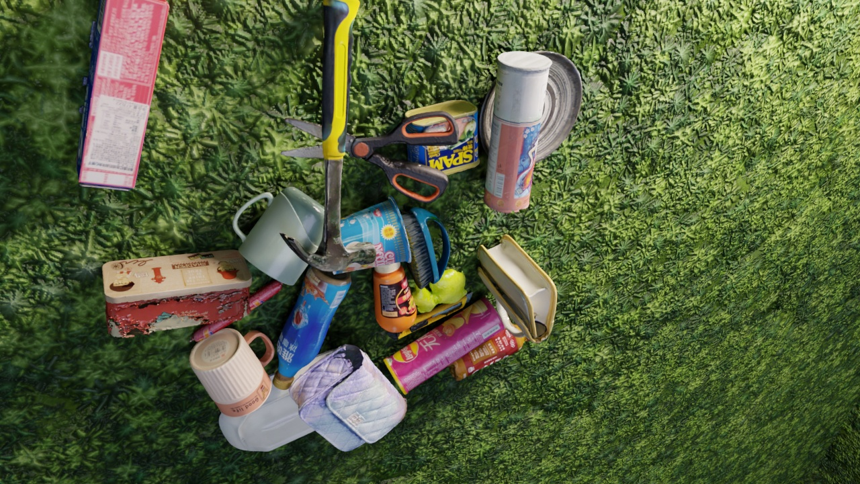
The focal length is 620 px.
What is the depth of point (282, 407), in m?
1.009
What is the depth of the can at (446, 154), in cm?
84.5
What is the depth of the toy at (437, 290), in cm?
102.4
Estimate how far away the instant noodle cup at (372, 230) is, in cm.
86.3
